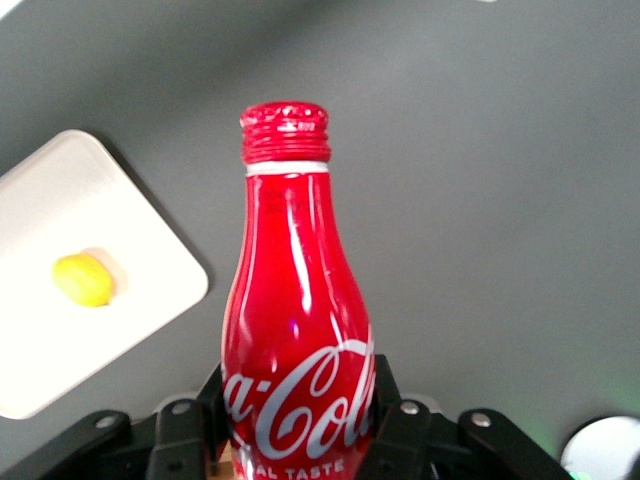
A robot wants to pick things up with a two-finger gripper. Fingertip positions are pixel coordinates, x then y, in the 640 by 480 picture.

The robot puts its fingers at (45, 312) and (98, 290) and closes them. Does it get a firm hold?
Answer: No

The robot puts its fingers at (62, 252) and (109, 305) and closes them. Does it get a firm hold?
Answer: Yes

